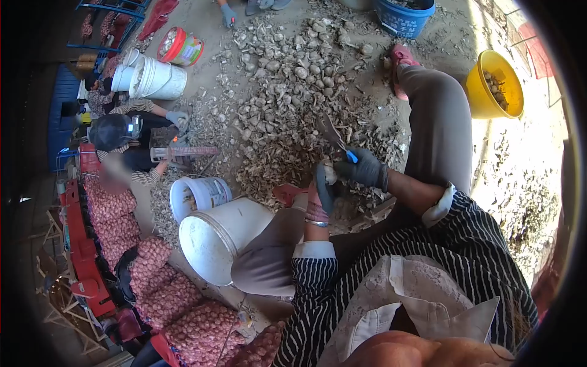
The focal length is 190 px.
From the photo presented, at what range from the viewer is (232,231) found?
1.986ft

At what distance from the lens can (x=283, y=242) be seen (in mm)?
525

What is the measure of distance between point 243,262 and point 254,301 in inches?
30.03

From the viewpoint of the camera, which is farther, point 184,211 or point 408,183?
point 184,211

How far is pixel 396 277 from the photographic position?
0.230m

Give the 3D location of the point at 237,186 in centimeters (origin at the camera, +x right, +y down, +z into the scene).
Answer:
(-27.8, 2.8, 97.0)

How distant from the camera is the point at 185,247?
2.233 ft

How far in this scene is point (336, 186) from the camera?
47.1 centimetres

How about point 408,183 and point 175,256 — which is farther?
point 175,256

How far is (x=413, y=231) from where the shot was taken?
0.334 metres

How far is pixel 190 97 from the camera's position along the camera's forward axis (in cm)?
102.2

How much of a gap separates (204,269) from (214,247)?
5.90 inches

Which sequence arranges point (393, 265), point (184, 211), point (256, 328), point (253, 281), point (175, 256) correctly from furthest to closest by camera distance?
point (175, 256) > point (256, 328) > point (184, 211) > point (253, 281) > point (393, 265)

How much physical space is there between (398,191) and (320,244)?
0.220 meters

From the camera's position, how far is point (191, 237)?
721 millimetres

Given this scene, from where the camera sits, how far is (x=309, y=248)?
422 millimetres

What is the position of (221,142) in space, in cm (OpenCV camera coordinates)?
(-36.9, -21.1, 94.8)

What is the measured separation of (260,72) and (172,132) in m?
0.794

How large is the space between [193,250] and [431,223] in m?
0.858

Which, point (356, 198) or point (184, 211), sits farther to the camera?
point (184, 211)

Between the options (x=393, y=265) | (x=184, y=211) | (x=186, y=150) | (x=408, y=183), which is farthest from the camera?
(x=184, y=211)

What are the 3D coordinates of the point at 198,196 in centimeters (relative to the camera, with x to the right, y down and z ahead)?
(-40.1, 6.3, 75.6)

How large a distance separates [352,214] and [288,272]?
409 millimetres
